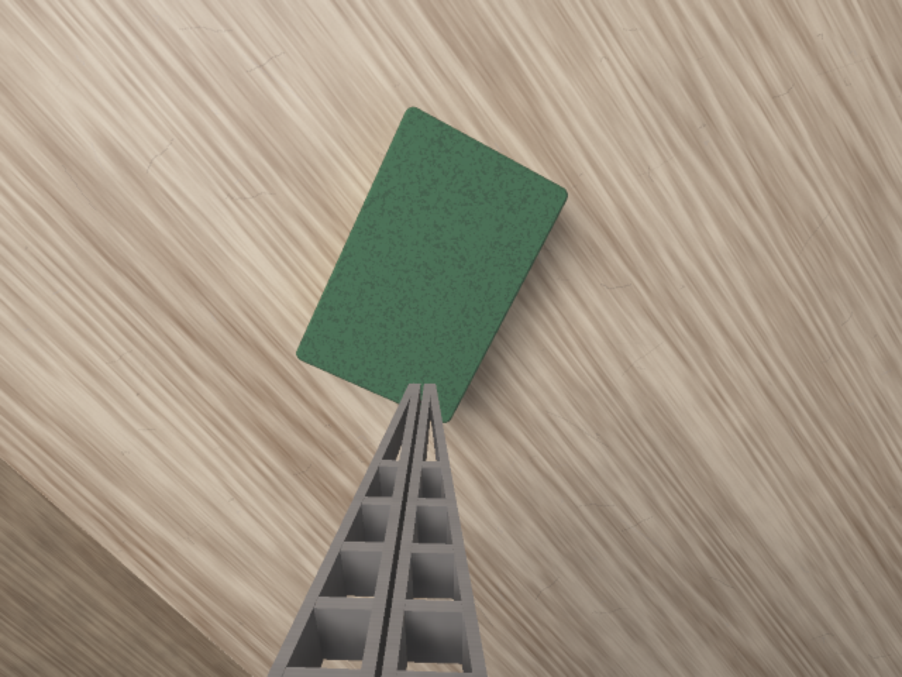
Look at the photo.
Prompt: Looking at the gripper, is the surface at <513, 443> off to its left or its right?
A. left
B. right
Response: B

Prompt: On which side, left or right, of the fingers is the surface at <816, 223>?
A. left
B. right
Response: B

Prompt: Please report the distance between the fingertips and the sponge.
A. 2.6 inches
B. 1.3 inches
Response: A

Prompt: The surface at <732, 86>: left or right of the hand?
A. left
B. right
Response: B

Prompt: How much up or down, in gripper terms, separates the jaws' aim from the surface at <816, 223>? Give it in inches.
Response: up: 0.4 inches

